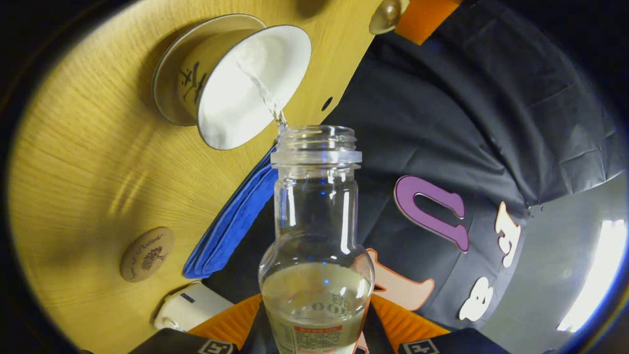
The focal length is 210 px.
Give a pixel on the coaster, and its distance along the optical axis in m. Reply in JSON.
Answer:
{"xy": [146, 254], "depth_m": 0.178}

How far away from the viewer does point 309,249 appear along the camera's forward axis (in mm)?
89

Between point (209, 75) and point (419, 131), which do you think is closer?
point (209, 75)

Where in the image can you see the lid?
(387,12)

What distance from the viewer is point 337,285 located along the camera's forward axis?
3.22 inches

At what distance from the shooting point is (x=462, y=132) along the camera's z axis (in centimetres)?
64.0

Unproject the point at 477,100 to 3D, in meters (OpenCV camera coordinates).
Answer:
(0.528, -0.316, 0.477)

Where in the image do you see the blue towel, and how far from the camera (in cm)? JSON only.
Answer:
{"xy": [231, 222], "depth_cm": 40.0}

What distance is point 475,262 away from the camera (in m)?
0.60

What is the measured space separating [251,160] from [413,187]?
1.826 feet

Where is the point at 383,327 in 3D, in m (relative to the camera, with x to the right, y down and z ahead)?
(0.037, 0.089, 0.077)

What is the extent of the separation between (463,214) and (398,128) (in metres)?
0.47

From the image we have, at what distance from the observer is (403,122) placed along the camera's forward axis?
2.340ft

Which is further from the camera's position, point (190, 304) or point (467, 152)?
point (467, 152)

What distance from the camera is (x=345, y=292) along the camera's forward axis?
8.1cm

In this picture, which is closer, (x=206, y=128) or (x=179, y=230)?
(x=206, y=128)

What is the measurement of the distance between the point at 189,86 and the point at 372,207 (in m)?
0.62

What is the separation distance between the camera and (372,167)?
68.6 cm

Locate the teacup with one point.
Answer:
(247, 86)

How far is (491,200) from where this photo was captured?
72.0 cm

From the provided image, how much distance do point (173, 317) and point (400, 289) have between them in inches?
25.29
